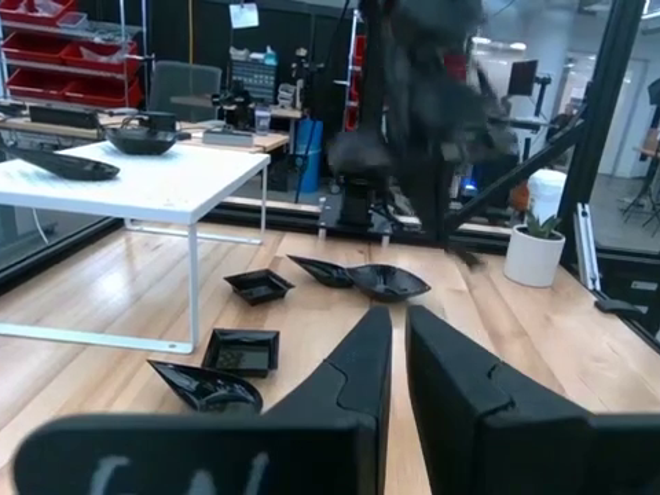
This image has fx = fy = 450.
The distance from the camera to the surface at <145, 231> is 28 inches.
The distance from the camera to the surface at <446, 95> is 15 inches.
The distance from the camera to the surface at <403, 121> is 15 inches.
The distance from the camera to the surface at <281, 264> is 25 inches.
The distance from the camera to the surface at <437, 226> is 17 inches.
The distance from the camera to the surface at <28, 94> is 131 inches.
